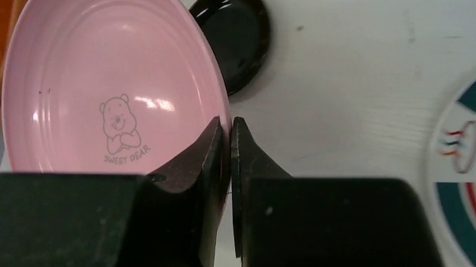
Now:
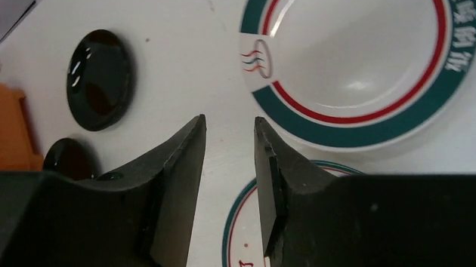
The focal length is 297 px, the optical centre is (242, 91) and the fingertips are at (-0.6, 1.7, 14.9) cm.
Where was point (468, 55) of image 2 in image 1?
out of view
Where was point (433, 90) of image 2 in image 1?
out of view
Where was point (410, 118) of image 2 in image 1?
out of view
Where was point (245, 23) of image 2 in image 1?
[469, 95]
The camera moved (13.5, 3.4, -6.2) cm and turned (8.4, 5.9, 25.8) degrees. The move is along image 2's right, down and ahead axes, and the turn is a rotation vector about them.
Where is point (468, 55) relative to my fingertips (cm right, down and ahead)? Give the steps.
In image 1: out of view, so can't triangulate
Depth ≈ 20.7 cm
Right of the camera ≈ 16.0 cm
Down from the camera ≈ -2.5 cm
Offset = (right, down, depth) − fingertips = (16.0, -2.5, 20.7) − (-0.6, 1.7, 14.9) = (16.6, -4.2, 5.8) cm
If I closed now, would that point be between the fingertips? no
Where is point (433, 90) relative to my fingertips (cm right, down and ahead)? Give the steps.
In image 1: out of view, so can't triangulate
Depth ≈ 22.0 cm
Right of the camera ≈ 14.4 cm
Down from the camera ≈ -0.1 cm
Offset = (right, down, depth) − fingertips = (14.4, -0.1, 22.0) − (-0.6, 1.7, 14.9) = (15.0, -1.8, 7.1) cm
If I closed now, would that point be between the fingertips? no
